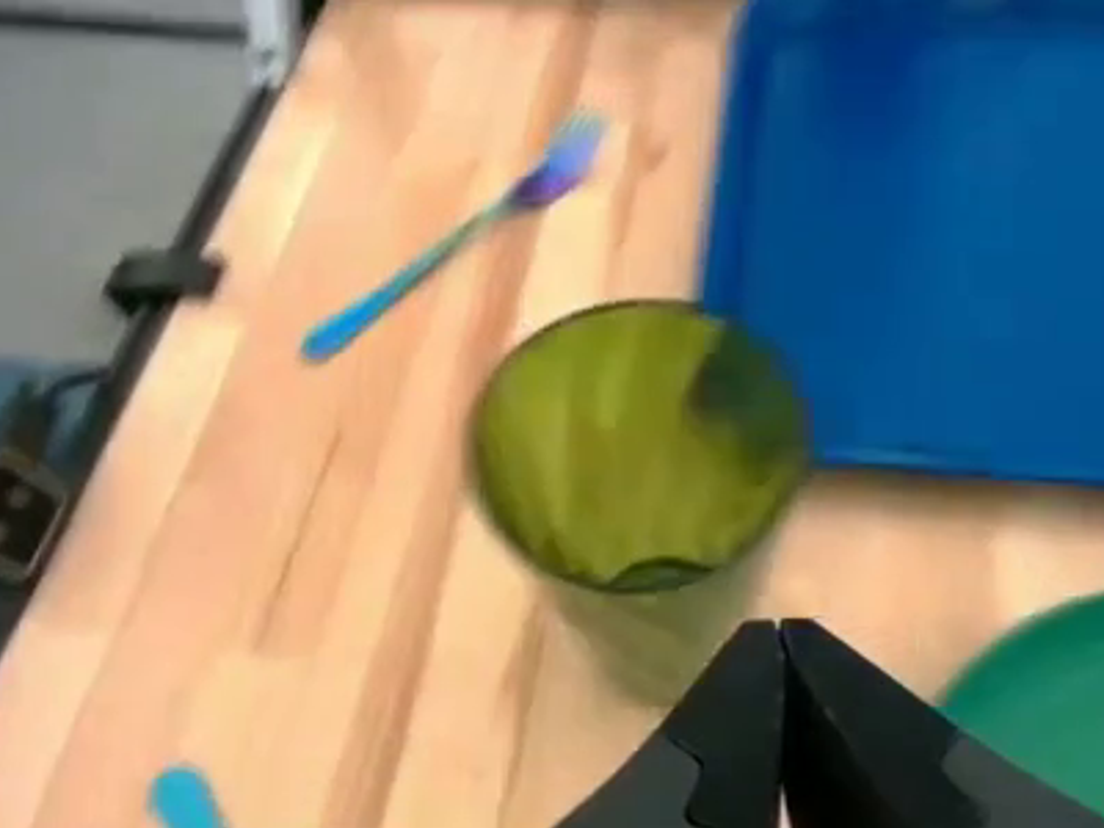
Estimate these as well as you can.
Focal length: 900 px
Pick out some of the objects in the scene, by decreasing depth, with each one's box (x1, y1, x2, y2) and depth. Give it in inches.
1. blue spoon: [301, 113, 604, 362]; 19.1 in
2. green cup: [469, 301, 809, 701]; 11.1 in

